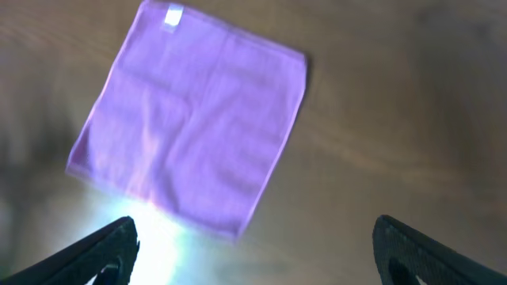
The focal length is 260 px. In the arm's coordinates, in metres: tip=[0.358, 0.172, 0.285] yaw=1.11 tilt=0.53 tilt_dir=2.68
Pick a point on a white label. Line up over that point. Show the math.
White label: at (175, 11)
Where the gripper would land: (251, 183)
Gap right in the picture ≈ -0.124 m
Gap up in the picture ≈ 0.272 m
Picture right, in the arm's axes = (cos(yaw), sin(yaw)) = (cos(1.11), sin(1.11)) = (0.445, 0.896)
Picture up, in the arm's axes = (-sin(yaw), cos(yaw)) = (-0.896, 0.445)
Move = gap right * picture right + gap up * picture up = -0.124 * (0.445, 0.896) + 0.272 * (-0.896, 0.445) = (-0.299, 0.010) m
Target = tip + move = (0.358, 0.172) + (-0.299, 0.010) = (0.059, 0.182) m
Length of the move = sqrt((-0.299)^2 + 0.010^2) = 0.299 m
Lined up to begin with (within 0.02 m)? 0.299 >= 0.02, so no
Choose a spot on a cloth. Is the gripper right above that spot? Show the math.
Cloth: at (180, 143)
Where the gripper would land: (251, 183)
Gap right in the picture ≈ -0.110 m
Gap up in the picture ≈ 0.060 m
Picture right, in the arm's axes = (cos(yaw), sin(yaw)) = (cos(1.11), sin(1.11)) = (0.445, 0.896)
Picture up, in the arm's axes = (-sin(yaw), cos(yaw)) = (-0.896, 0.445)
Move = gap right * picture right + gap up * picture up = -0.110 * (0.445, 0.896) + 0.060 * (-0.896, 0.445) = (-0.103, -0.072) m
Target = tip + move = (0.358, 0.172) + (-0.103, -0.072) = (0.255, 0.100) m
Length of the move = sqrt((-0.103)^2 + (-0.072)^2) = 0.126 m
Lined up (within 0.02 m)? 0.126 >= 0.02, so no
